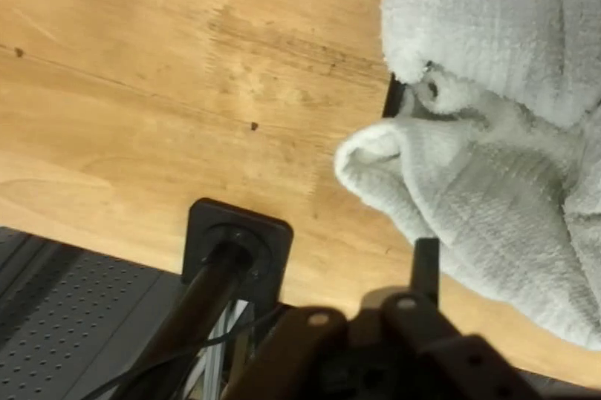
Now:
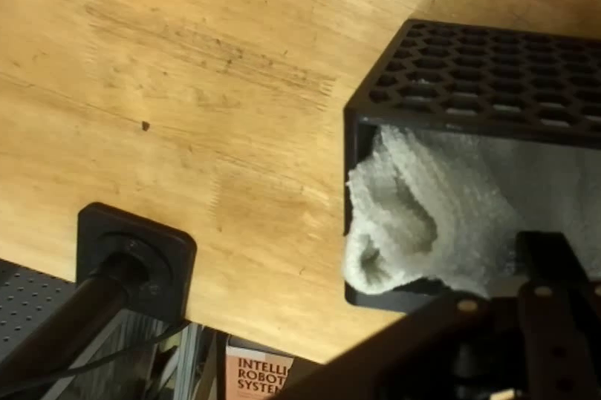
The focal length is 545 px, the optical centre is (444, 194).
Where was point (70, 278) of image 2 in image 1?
[176, 270]
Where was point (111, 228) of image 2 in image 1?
[219, 220]
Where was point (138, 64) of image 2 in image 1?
[251, 72]
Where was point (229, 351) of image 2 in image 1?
hidden
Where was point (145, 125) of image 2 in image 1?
[254, 126]
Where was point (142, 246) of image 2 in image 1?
[246, 234]
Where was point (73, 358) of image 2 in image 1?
[209, 331]
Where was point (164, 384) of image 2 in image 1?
[188, 394]
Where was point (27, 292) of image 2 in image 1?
[68, 305]
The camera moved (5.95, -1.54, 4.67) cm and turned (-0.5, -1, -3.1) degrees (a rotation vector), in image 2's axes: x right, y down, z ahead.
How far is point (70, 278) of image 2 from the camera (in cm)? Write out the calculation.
Match in image 1: (176, 270)
Lens distortion: small
Without the rotation = (176, 270) rotated by (0.5, 1, 3.1) degrees = (184, 250)
Parallax in x = 184 - 70 = 114 px
Pixels from centre = 184 - 444 = -260 px
Depth = (focal length * move right - pixels from centre * move ahead) / parallax = (545 * 5.95 - (-260) * 4.67) / 114 = (3242.75 - (-1214.2)) / 114 = 4456.95 / 114 = 39.1 cm
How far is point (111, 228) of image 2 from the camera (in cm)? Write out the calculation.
Match in image 1: (219, 220)
Lens distortion: small
Without the rotation = (219, 220) rotated by (0.5, 1, 3.1) degrees = (229, 203)
Parallax in x = 229 - 111 = 118 px
Pixels from centre = 229 - 444 = -215 px
Depth = (focal length * move right - pixels from centre * move ahead) / parallax = (545 * 5.95 - (-215) * 4.67) / 118 = (3242.75 - (-1004.05)) / 118 = 4246.8 / 118 = 36.0 cm
